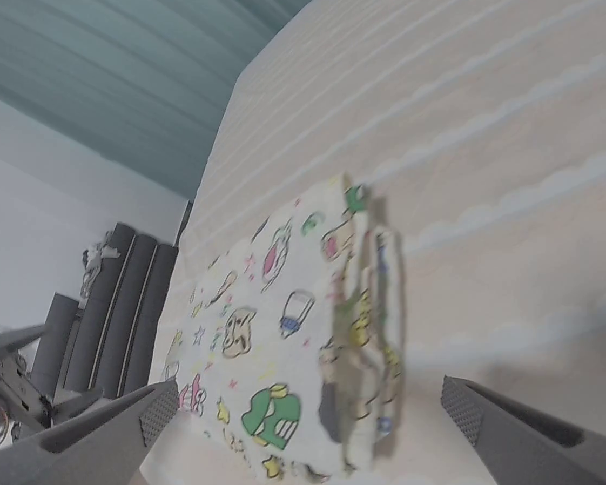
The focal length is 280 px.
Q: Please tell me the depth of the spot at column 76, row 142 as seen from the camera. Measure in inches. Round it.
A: About 66 in from the camera.
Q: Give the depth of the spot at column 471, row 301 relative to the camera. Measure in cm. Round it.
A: I'd say 14 cm.
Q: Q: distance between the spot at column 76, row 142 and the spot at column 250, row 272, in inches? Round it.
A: approx 91 in
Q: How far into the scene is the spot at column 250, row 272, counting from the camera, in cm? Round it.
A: That's 27 cm.
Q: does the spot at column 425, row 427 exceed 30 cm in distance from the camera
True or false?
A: False.
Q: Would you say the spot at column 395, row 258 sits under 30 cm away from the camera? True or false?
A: True.
